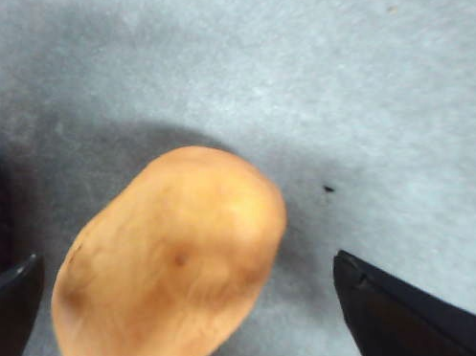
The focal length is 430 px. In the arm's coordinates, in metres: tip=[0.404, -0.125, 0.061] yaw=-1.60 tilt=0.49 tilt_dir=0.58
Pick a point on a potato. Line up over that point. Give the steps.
Potato: at (169, 270)
Spot straight below the gripper: (189, 267)
Gap right in the image ≈ -0.003 m
Gap up in the image ≈ 0.001 m
Image right, in the arm's axes = (cos(yaw), sin(yaw)) = (cos(-1.60), sin(-1.60)) = (-0.029, -1.000)
Image up, in the arm's axes = (-sin(yaw), cos(yaw)) = (1.000, -0.029)
Move = gap right × image right + gap up × image up = -0.003 × (-0.029, -1.000) + 0.001 × (1.000, -0.029) = (0.001, 0.003) m
New position = tip + move = (0.404, -0.125) + (0.001, 0.003) = (0.405, -0.122) m
Distance to move = √(0.001² + 0.003²) = 0.003 m
Lined up already (within 0.02 m)? 0.003 < 0.02, so yes
